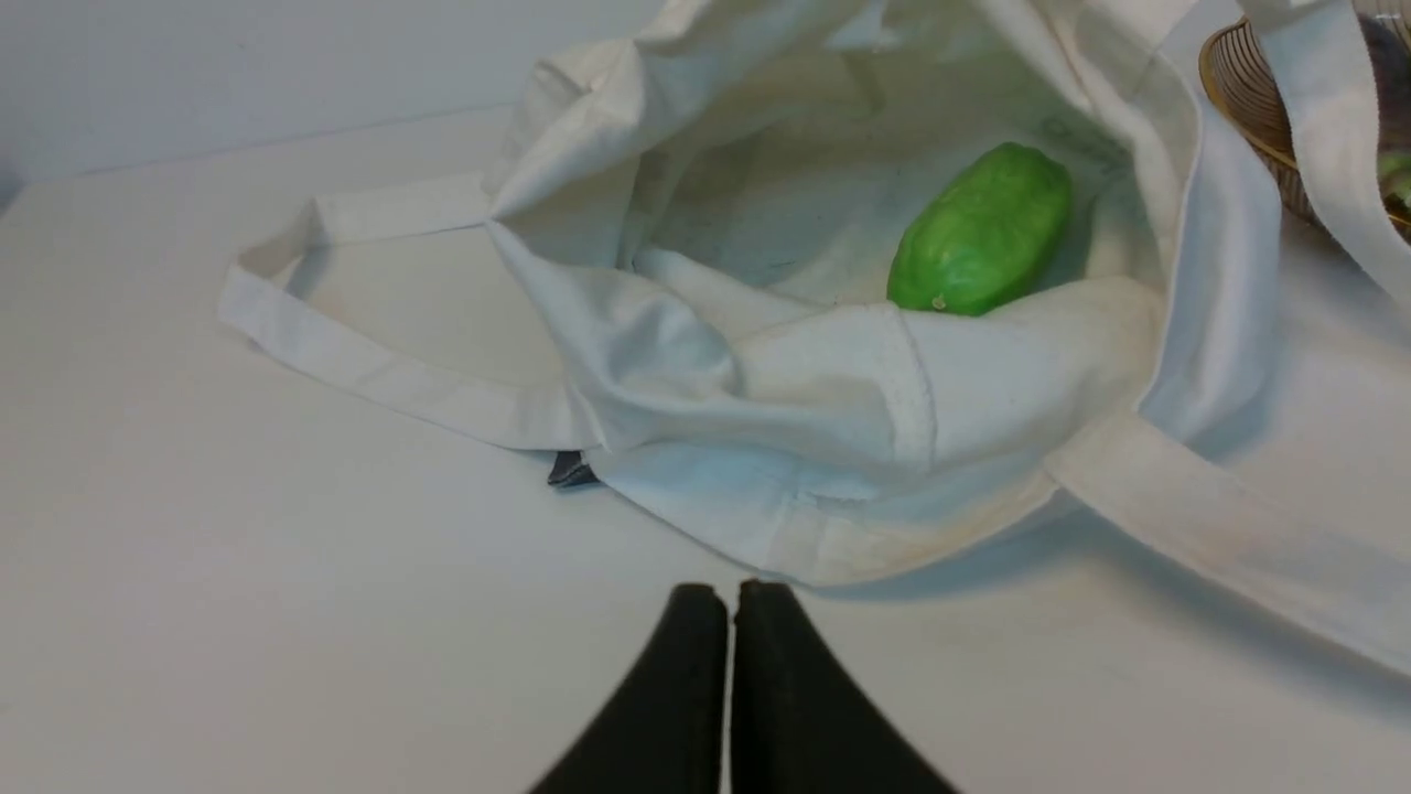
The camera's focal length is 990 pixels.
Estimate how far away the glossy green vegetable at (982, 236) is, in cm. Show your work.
Physical size ≈ 4.2 cm
Edges: (931, 202), (1039, 274)
Size in pixels = sqrt((1039 - 931)^2 + (274 - 202)^2) = 130 px
Distance = focal length * physical size / size in pixels = 990 * 4.2 / 130 = 32.0 cm
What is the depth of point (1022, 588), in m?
0.285
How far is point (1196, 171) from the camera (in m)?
0.238
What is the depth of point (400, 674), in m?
0.279
